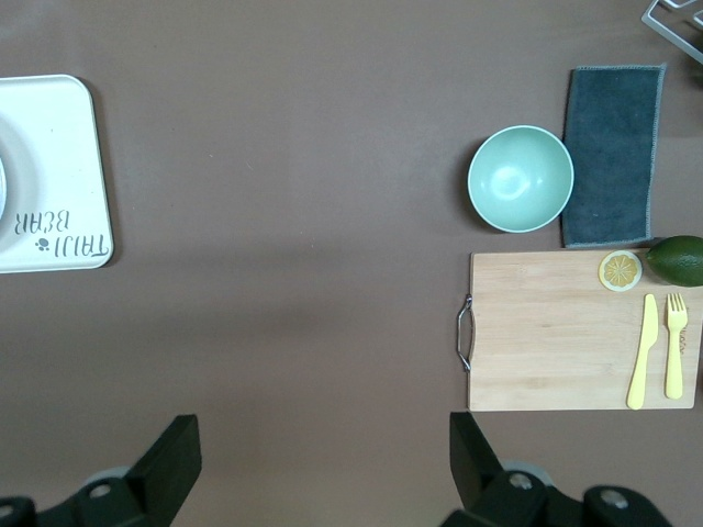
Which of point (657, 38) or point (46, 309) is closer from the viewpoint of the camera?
point (657, 38)

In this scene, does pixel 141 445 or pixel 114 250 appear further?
pixel 141 445

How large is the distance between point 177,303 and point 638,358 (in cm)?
67.1

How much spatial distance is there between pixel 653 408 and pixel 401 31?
649mm

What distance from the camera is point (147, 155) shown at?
0.586m

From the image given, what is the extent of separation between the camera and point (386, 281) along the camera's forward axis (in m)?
0.607

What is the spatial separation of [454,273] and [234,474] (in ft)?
1.510

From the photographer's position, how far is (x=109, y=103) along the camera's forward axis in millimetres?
577

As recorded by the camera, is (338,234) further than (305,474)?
No

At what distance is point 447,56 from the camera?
557mm

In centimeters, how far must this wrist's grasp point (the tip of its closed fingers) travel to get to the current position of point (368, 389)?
48.7

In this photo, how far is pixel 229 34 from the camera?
559 mm

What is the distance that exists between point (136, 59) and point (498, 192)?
51.9 centimetres

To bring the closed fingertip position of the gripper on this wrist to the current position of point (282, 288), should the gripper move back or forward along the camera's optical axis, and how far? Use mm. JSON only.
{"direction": "forward", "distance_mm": 448}

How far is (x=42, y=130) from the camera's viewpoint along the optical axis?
58.3cm

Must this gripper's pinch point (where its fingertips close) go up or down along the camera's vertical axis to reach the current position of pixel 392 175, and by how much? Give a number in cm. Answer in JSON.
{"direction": "up", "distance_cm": 18.3}

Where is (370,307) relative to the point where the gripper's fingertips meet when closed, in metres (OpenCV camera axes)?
(0.035, 0.002, 0.450)

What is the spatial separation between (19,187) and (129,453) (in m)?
0.429

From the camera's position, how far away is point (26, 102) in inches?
22.73

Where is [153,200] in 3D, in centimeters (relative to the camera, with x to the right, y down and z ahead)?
(-28.3, -9.1, 59.6)

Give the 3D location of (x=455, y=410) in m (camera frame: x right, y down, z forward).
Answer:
(0.152, 0.217, 0.634)

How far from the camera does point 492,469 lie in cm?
11.3

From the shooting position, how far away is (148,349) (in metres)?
0.631

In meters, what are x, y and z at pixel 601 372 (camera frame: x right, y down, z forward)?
(0.358, 0.156, 0.611)

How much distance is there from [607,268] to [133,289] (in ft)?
2.215
